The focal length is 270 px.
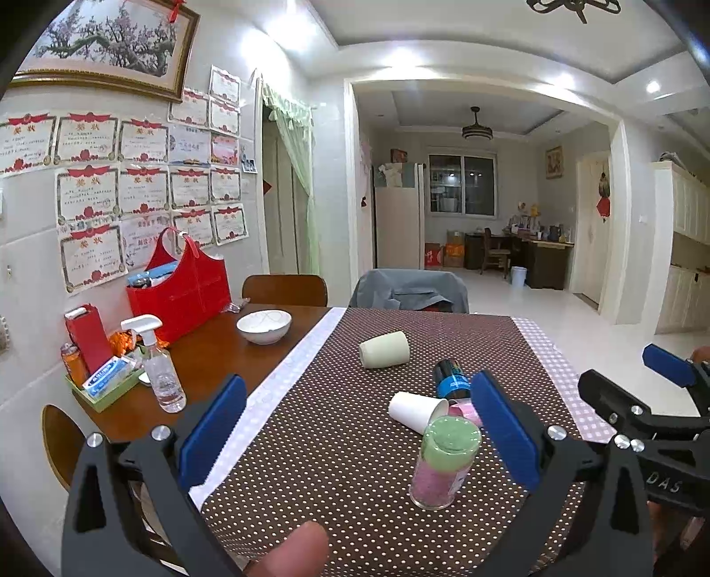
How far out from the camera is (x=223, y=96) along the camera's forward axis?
1052 millimetres

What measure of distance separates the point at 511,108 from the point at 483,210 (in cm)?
218.6

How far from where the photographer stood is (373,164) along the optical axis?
3786 millimetres

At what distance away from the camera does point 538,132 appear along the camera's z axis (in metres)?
3.16

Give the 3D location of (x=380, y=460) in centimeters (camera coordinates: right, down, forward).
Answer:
(3.6, 25.6, 37.1)

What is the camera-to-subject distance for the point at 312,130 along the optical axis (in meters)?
2.26

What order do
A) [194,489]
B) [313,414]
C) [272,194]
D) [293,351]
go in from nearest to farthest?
[194,489]
[313,414]
[293,351]
[272,194]

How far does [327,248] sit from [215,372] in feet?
6.85

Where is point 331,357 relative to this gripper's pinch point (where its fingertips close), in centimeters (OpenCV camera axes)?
(-6.4, 11.9, 55.2)

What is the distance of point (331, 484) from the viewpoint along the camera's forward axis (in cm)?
32.9

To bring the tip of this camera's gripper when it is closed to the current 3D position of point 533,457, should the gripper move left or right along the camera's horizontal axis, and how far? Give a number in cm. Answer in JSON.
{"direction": "right", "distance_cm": 5.6}

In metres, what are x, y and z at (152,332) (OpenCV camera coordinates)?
(-0.400, 0.070, 0.421)

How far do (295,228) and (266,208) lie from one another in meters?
0.35

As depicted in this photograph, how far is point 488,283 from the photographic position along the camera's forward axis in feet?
12.11

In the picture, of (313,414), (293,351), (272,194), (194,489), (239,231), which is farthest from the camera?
(272,194)

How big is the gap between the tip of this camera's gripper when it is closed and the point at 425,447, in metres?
0.20

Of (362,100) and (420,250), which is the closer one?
(362,100)

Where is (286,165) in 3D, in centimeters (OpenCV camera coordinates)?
(-65.4, -122.4, 228.3)

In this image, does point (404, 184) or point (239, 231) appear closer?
point (239, 231)

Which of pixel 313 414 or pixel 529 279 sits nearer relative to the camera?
pixel 313 414

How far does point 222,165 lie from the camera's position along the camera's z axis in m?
1.20

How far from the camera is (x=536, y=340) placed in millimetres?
694

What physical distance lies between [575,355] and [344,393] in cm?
219.6

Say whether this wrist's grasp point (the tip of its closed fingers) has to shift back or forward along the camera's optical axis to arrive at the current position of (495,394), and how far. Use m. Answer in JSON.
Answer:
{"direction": "back", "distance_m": 0.039}

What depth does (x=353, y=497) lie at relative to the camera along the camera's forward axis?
305mm

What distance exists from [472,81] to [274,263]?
2662 millimetres

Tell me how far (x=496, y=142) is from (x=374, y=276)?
4.76 m
